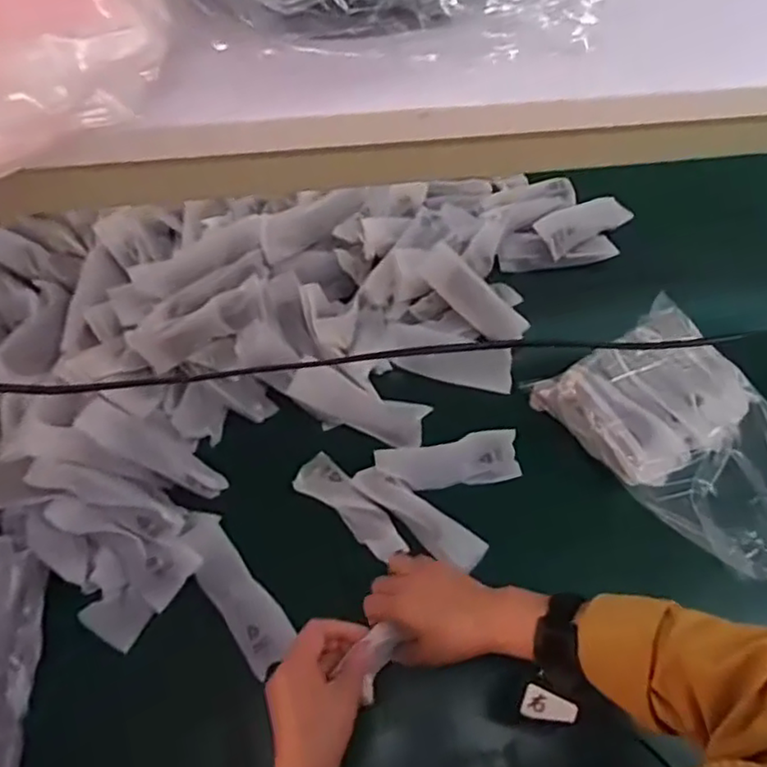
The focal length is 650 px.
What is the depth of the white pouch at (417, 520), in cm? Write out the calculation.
Edge pixels: (355, 475), (479, 562)
Actual span ≈ 15.6 cm
Apparent span = √((479 − 355)² + (562 − 475)²) = 151 px
Depth = focal length × actual span / apparent span = 650 × 15.6 / 151 = 67.2 cm
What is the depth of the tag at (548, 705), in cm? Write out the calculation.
Edge pixels: (523, 694), (575, 721)
Actual span ≈ 4.5 cm
Apparent span = √((575 − 523)² + (721 − 694)²) = 59 px
Depth = focal length × actual span / apparent span = 650 × 4.5 / 59 = 49.6 cm
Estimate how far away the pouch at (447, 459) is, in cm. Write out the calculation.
Edge pixels: (377, 468), (515, 450)
Actual span ≈ 15.1 cm
Apparent span = √((515 − 377)² + (468 − 450)²) = 139 px
Depth = focal length × actual span / apparent span = 650 × 15.1 / 139 = 70.6 cm
